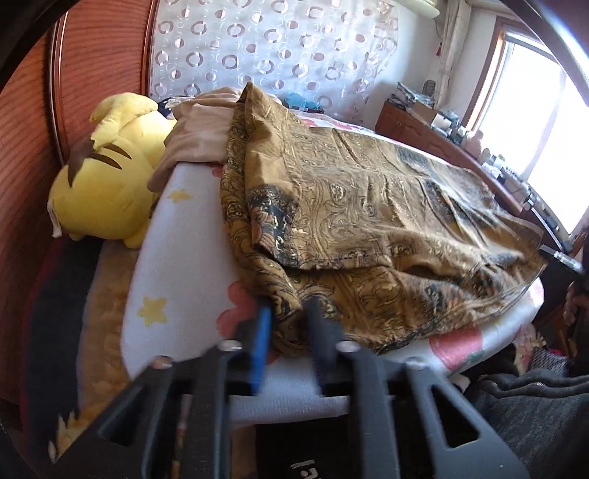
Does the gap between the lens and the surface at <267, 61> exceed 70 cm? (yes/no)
Yes.
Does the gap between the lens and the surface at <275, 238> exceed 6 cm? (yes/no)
Yes.
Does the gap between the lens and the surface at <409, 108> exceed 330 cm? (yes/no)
No.
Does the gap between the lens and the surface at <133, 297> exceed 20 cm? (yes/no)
No.
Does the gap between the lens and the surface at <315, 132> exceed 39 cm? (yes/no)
No.
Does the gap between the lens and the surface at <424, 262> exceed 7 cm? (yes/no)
Yes.
